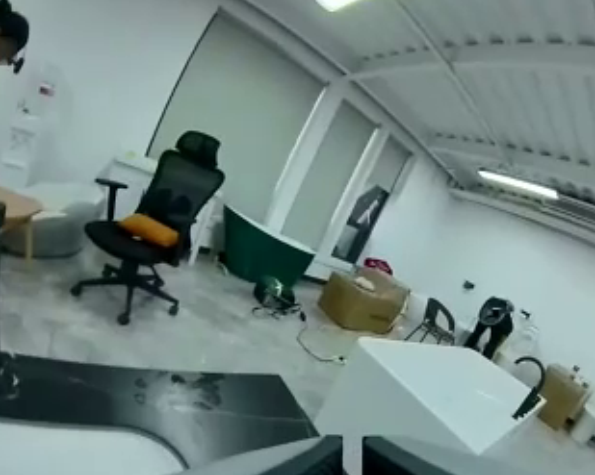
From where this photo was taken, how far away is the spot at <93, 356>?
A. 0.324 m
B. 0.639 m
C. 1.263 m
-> C.
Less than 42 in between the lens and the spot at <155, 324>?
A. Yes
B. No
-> B.
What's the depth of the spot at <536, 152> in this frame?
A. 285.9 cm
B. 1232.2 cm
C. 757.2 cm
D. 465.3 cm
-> A.
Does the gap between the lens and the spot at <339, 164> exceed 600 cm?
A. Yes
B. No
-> B.
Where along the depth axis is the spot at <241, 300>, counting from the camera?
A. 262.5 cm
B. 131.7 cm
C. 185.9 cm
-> A.
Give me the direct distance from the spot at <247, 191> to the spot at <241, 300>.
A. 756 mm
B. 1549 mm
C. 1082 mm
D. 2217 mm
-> B.
